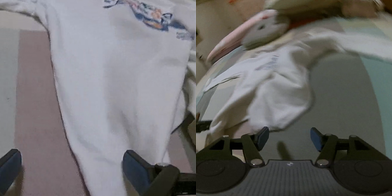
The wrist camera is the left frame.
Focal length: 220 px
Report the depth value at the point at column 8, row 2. 272 mm
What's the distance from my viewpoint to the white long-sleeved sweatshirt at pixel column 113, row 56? 257 mm
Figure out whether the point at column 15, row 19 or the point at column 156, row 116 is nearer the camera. The point at column 156, row 116
